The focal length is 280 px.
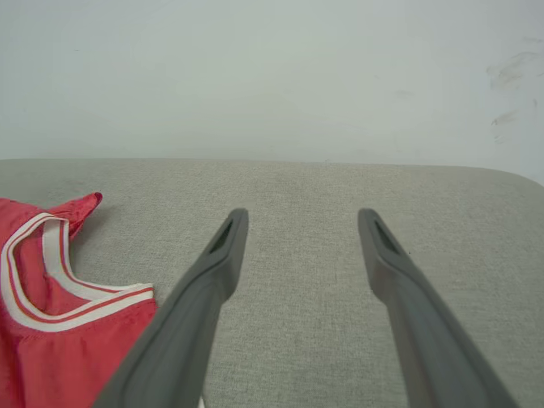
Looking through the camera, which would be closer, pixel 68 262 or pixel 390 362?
pixel 390 362

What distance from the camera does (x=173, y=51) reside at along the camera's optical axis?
0.549 metres

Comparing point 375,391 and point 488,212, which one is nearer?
point 375,391

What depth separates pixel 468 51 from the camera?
0.453 m

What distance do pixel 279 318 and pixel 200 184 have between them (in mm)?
236

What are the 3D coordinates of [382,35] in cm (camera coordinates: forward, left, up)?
(46.8, -19.7, 30.1)

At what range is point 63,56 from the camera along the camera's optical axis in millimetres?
591

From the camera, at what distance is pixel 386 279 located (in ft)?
0.257

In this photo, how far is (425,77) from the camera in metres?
0.491

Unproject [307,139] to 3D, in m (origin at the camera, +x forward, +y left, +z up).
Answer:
(0.600, -0.078, 0.143)

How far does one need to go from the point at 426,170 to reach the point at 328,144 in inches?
9.39

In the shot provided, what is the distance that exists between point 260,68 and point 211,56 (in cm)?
9.8

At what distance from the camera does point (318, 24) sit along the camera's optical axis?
0.478 m

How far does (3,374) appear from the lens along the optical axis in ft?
0.639

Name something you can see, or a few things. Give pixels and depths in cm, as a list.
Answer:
- garment [22,283]: 24.9 cm

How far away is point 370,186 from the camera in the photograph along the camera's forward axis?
368 millimetres

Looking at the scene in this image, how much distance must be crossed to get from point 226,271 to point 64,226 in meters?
0.289

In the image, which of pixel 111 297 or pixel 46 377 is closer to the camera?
pixel 46 377
